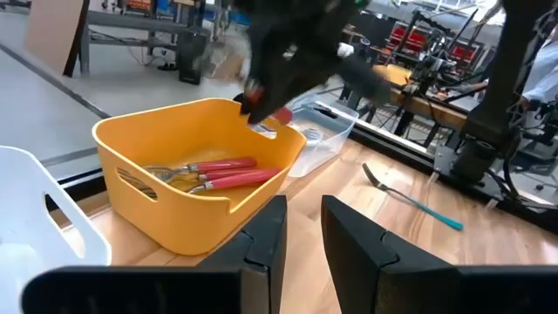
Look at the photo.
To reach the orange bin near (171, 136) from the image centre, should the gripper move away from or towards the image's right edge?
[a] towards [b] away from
b
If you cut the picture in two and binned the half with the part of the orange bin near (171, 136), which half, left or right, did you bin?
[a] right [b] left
b
